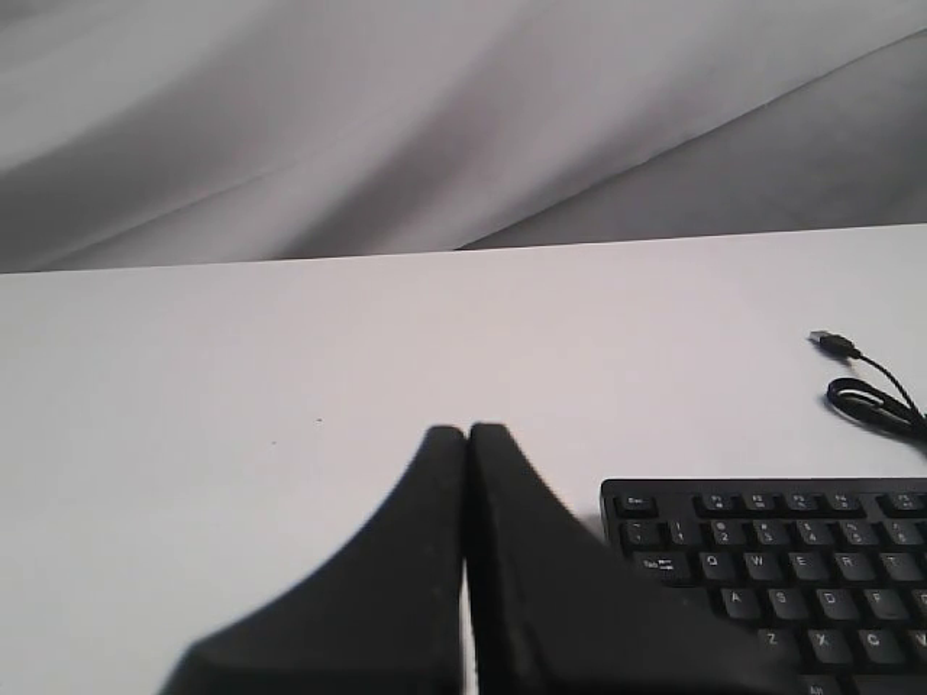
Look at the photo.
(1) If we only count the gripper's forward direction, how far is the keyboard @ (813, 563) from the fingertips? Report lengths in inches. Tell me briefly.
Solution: Approx. 6.2 inches.
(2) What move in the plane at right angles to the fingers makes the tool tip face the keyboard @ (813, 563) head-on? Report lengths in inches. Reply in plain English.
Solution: 6.0 inches to the right and 5.5 inches down, then it's aligned.
